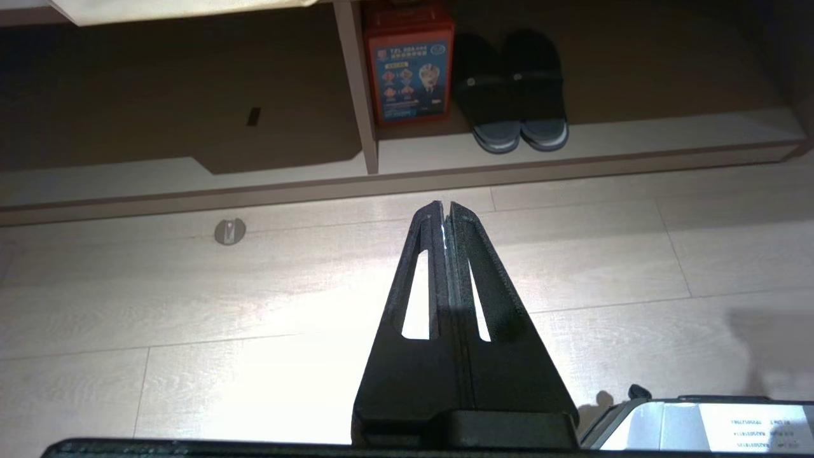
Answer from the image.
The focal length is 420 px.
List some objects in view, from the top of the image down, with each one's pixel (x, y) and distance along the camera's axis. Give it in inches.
1. red box: [409, 44]; 25.0 in
2. black slipper: [531, 61]; 30.8 in
3. black slipper: [481, 90]; 29.8 in
4. wooden shelf cabinet: [272, 106]; 31.4 in
5. round metal door stopper: [227, 232]; 30.6 in

